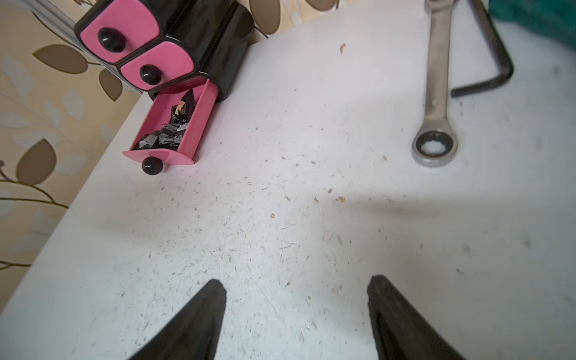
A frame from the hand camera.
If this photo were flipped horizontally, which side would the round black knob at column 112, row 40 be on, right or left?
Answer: Right.
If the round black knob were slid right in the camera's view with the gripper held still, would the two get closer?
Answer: Yes.
